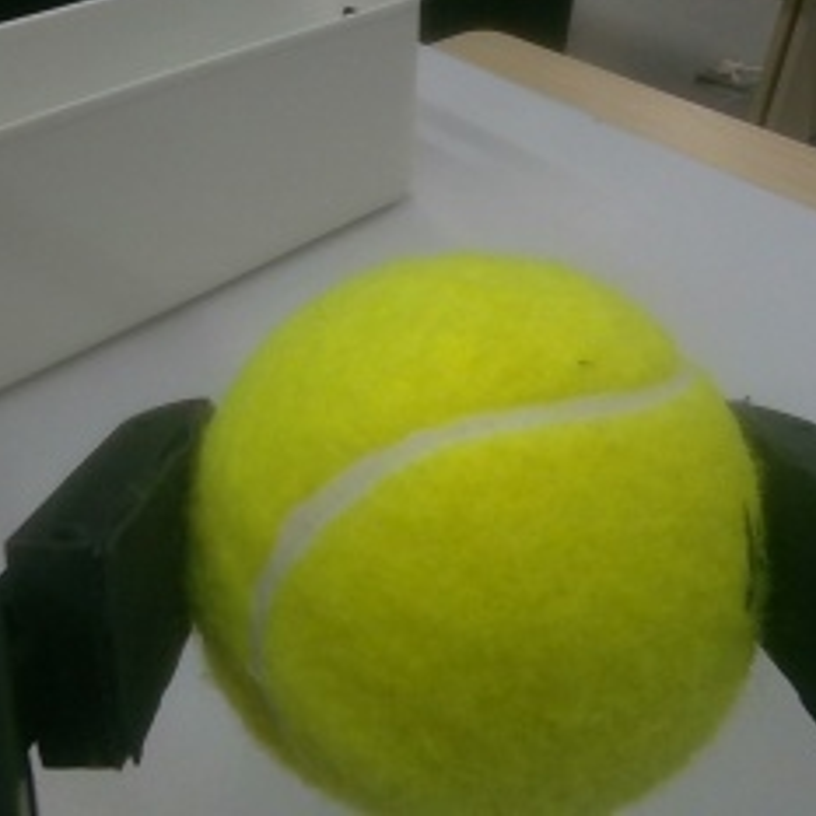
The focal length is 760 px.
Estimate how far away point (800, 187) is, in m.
0.42
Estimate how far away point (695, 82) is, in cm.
201.1
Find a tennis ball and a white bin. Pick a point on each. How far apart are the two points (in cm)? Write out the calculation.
Tennis ball: at (474, 502), depth ≈ 6.9 cm
White bin: at (99, 152), depth ≈ 25.5 cm
Gap across the image ≈ 14.0 cm
Depth gap = 25.5 - 6.9 = 18.6 cm
Total distance = √(gap across the image² + depth gap²) = √(14.0² + 18.6²) = 23.3 cm
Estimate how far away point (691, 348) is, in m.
0.29
